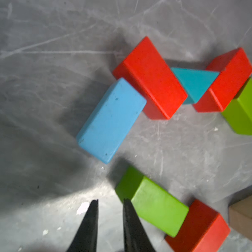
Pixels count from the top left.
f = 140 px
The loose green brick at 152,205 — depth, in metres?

It's roughly 0.121 m from the lens.

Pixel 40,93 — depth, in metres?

It's roughly 0.111 m from the lens.

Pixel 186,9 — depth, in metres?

It's roughly 0.158 m from the lens.

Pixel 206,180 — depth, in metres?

It's roughly 0.182 m from the lens.

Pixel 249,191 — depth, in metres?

It's roughly 0.213 m from the lens.

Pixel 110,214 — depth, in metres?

It's roughly 0.138 m from the lens.

